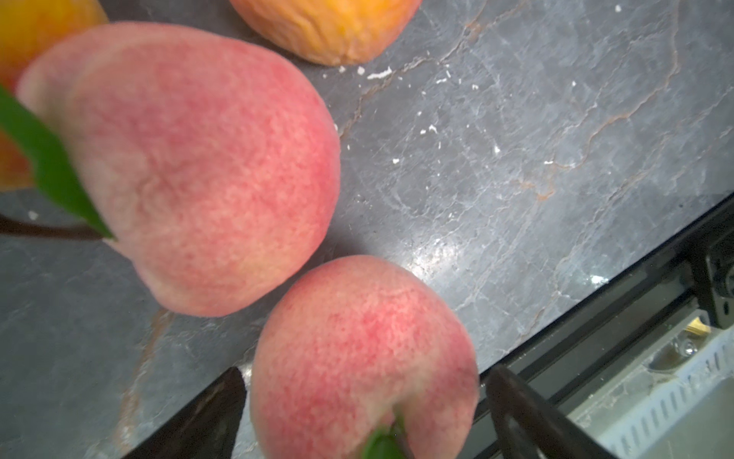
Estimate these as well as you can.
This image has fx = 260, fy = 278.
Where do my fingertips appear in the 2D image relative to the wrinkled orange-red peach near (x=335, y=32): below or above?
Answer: below
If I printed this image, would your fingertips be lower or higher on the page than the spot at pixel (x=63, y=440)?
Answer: higher
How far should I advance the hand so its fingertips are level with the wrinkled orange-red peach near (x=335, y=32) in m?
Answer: 0.041 meters
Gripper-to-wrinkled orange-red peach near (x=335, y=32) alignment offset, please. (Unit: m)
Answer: left by 0.010 meters, up by 0.105 meters
